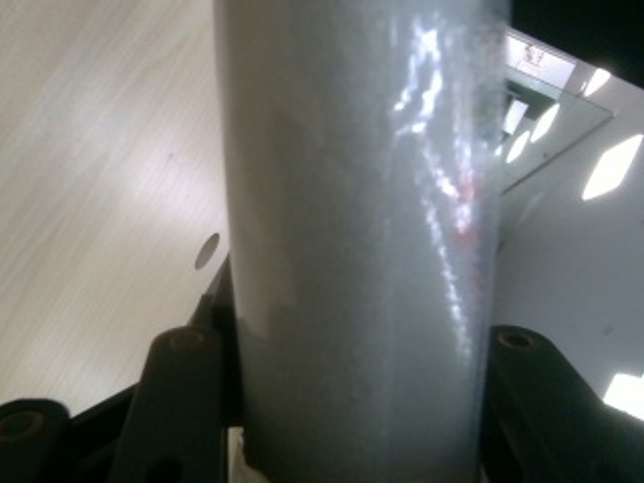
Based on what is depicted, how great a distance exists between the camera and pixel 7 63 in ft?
0.528

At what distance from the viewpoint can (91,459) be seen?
0.210 feet

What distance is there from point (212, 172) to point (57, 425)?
1.213 feet

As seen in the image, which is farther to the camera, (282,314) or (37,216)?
(37,216)

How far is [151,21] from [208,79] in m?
0.088

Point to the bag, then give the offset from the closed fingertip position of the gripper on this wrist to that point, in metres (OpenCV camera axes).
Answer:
[363, 202], offset (0.006, -0.012, -0.056)

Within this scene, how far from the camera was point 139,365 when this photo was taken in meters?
0.492

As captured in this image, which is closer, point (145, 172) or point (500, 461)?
point (500, 461)

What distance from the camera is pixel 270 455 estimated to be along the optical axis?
0.070m

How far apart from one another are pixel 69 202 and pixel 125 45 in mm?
91

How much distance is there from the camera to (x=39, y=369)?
0.947 feet

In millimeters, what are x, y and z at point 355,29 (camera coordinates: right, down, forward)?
(4, -25, 51)

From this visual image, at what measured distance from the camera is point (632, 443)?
0.060 meters

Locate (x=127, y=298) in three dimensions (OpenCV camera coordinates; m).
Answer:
(-0.170, 0.050, 0.370)

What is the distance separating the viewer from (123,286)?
0.350 m

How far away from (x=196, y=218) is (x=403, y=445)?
0.394 meters

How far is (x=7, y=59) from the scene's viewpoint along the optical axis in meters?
0.160

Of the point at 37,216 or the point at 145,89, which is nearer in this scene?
the point at 37,216
